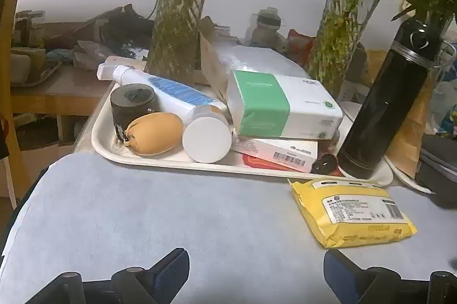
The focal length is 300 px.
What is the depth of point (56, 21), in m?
0.703
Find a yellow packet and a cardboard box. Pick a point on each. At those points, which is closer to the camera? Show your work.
Yellow packet: pixel (344, 212), depth ≈ 28.6 cm
Cardboard box: pixel (267, 104), depth ≈ 32.8 cm
Depths: 28.6 < 32.8
Closer: yellow packet
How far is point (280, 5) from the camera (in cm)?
83.9
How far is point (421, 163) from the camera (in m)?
0.434
